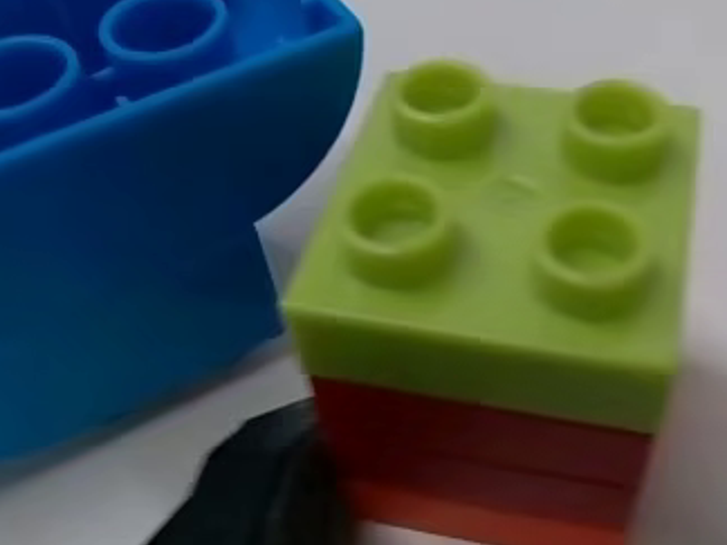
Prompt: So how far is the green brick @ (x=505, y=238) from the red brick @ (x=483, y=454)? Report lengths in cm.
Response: I'd say 2.1 cm.

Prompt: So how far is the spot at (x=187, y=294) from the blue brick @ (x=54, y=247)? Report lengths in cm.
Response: I'd say 1.7 cm.

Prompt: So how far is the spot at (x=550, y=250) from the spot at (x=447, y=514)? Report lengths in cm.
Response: I'd say 3.5 cm.

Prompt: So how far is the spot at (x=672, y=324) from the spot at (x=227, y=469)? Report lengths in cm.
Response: I'd say 4.3 cm.

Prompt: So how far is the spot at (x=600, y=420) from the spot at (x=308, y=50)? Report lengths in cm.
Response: I'd say 4.7 cm.

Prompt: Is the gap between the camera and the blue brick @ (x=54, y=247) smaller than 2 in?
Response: No.

